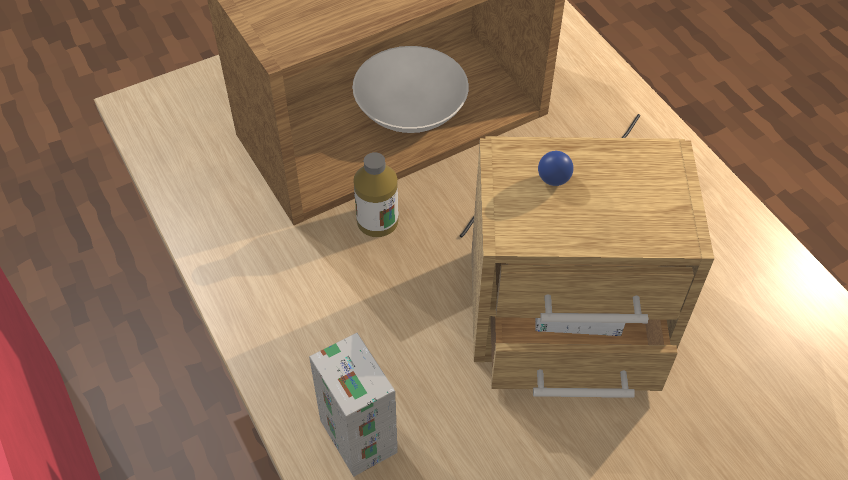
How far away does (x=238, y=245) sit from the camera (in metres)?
1.472

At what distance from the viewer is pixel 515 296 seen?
1.205m

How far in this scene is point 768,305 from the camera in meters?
1.414

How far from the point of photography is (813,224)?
2.347 meters

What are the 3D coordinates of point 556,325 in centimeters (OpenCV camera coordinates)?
(17.9, 11.6, 135.1)

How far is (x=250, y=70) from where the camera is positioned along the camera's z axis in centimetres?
132.6

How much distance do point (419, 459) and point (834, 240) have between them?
144.6 cm

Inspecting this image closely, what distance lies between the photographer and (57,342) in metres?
2.146

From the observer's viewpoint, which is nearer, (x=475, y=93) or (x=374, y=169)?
(x=374, y=169)

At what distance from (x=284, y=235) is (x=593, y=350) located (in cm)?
50.5

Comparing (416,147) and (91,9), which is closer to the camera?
(416,147)

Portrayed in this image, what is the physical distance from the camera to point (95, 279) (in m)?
2.244

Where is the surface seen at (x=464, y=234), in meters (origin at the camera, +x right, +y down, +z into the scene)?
(0.060, -0.008, 1.482)

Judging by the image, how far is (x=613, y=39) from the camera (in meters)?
2.722

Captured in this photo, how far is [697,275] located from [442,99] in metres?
0.588

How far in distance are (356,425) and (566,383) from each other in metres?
0.303
